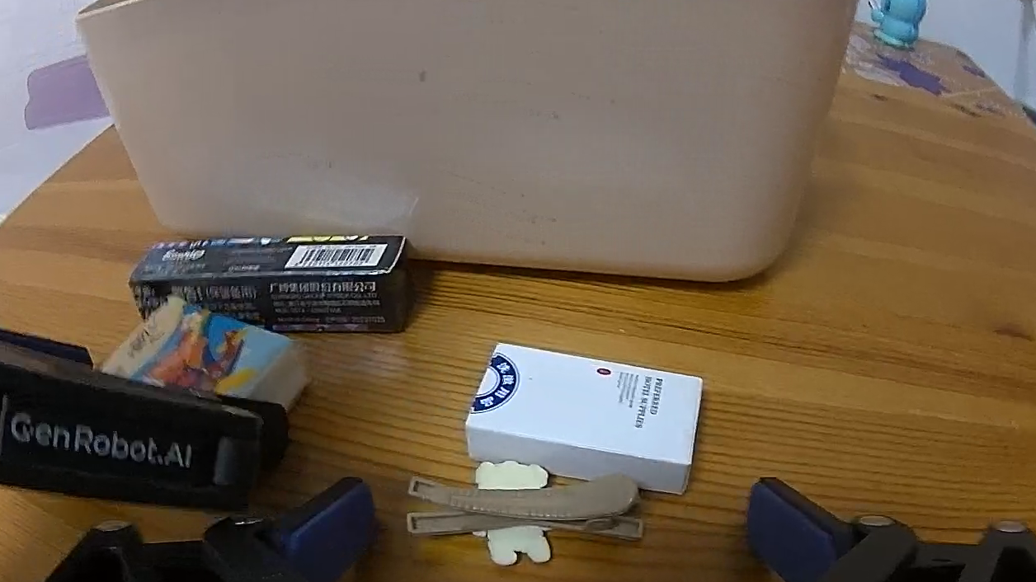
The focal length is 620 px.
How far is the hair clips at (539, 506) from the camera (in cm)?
15.5
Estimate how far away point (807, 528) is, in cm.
10.3
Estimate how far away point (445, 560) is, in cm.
14.7
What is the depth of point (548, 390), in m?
0.167
